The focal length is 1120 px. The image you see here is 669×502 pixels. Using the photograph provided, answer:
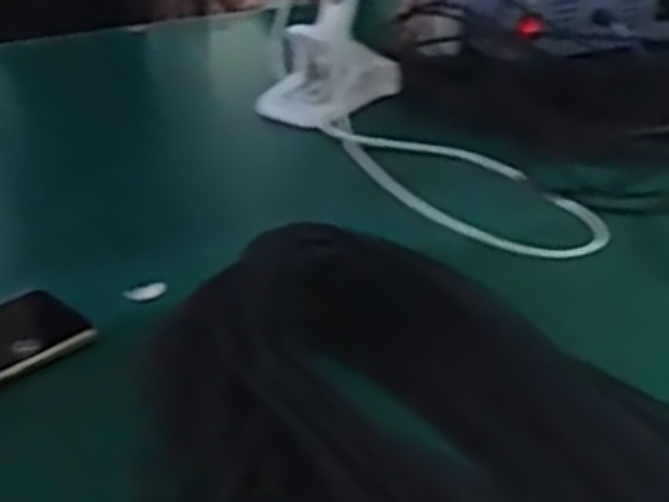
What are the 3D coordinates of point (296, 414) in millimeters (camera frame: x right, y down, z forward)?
(-21, 90, 626)

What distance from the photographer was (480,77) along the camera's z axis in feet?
3.71

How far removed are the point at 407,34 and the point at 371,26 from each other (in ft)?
0.32

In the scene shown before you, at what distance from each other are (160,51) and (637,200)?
1.935 ft

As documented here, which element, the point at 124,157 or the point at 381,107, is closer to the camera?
the point at 381,107

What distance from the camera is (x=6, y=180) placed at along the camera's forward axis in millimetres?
1385

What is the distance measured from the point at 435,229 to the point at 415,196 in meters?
0.05

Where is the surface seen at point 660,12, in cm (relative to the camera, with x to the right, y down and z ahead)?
(35.9, -26.2, 121.5)

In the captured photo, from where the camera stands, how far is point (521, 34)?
3.637 feet

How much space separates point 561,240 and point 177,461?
0.37m

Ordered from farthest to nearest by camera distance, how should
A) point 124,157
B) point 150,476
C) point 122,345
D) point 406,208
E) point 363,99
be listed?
1. point 124,157
2. point 363,99
3. point 406,208
4. point 122,345
5. point 150,476

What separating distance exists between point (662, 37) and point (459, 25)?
0.26m

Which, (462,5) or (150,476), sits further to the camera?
(462,5)

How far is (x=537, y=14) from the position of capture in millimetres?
1107

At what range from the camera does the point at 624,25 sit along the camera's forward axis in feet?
3.87

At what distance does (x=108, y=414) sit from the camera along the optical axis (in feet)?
2.18

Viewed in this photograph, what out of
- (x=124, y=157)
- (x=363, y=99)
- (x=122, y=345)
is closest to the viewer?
(x=122, y=345)

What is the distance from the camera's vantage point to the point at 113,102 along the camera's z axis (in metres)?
1.30

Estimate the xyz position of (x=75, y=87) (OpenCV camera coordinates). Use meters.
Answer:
(-0.288, -0.182, 1.259)

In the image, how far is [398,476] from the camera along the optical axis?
58.3 cm

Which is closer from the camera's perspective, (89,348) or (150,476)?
(150,476)

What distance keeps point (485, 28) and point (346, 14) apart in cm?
14.6

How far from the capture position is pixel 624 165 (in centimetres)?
98.2
